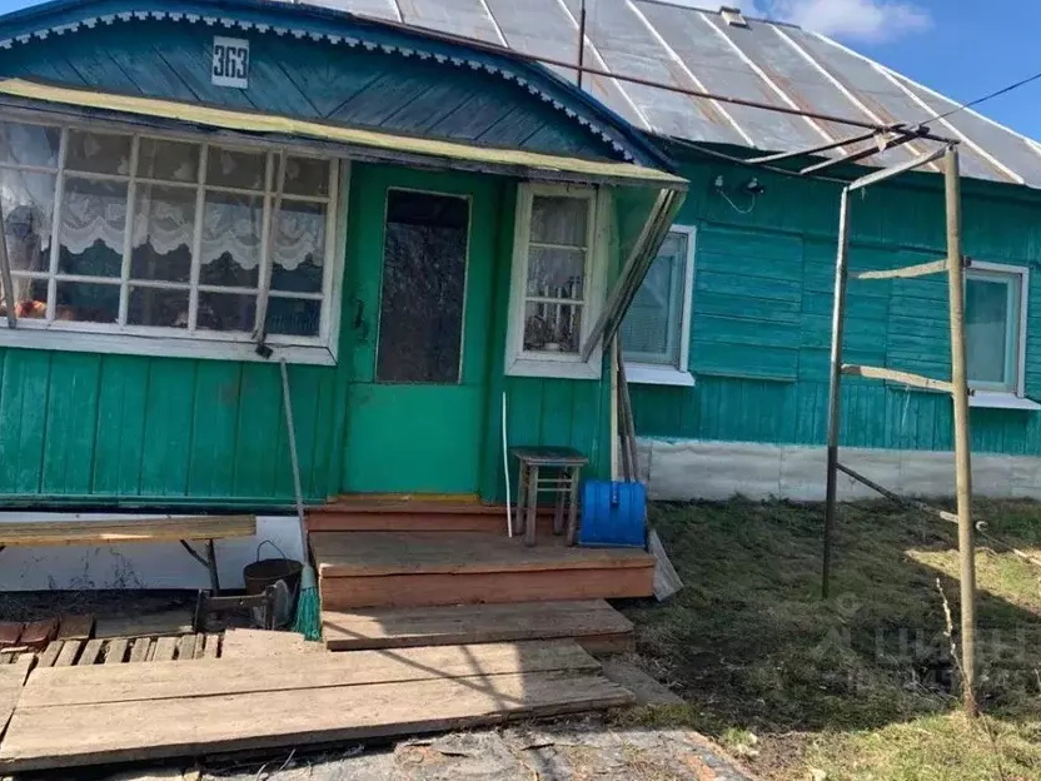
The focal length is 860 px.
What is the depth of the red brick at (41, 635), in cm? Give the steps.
Edges: (20, 638), (57, 631)
True span: about 18.3 cm
Apparent span = sqrt((57 - 20)^2 + (638 - 631)^2) = 38 px
Distance = focal length * true span / apparent span = 860 * 18.3 / 38 = 414.2 cm
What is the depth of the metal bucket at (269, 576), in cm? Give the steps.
Edges: (243, 573), (301, 577)
True span: about 32.7 cm
Apparent span = sqrt((301 - 243)^2 + (577 - 573)^2) = 58 px
Distance = focal length * true span / apparent span = 860 * 32.7 / 58 = 484.9 cm
